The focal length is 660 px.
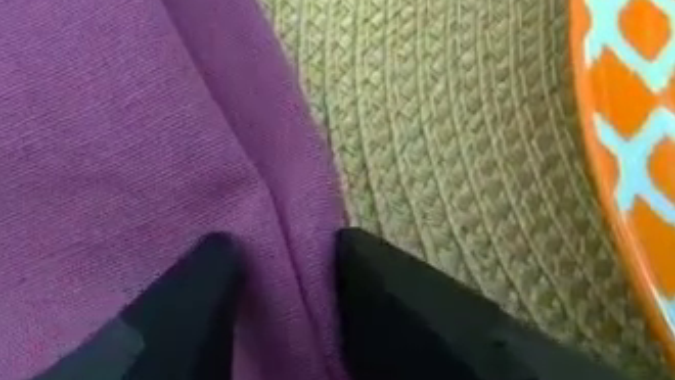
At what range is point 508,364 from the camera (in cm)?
6.6

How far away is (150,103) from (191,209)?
0.021 m

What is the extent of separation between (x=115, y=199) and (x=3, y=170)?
0.072 ft

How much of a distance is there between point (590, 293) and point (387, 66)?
0.049m

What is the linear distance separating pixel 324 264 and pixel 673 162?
0.175 ft

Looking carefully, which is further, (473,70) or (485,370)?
(473,70)

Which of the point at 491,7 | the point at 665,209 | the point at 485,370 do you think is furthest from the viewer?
the point at 491,7

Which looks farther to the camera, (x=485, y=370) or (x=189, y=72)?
(x=189, y=72)

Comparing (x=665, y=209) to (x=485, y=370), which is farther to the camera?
(x=665, y=209)

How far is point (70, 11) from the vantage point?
0.115 m

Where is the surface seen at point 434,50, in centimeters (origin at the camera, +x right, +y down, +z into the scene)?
(1.7, -2.5, 12.0)

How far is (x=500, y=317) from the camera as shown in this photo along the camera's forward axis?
0.077 m

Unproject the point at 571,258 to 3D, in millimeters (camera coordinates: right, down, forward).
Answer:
(36, 11, 113)

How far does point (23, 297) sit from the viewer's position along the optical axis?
0.361 ft

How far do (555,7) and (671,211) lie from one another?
0.041 metres

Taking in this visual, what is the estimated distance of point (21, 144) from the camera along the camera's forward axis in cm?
11.1

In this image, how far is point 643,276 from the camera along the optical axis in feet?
0.317

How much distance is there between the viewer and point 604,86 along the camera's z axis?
0.103 metres

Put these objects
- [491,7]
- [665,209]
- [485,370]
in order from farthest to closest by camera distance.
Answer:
[491,7] > [665,209] > [485,370]

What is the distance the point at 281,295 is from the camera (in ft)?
0.356

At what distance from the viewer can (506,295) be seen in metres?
0.112

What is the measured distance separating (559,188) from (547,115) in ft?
0.042

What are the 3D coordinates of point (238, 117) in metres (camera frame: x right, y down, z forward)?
(-0.018, -0.013, 0.116)
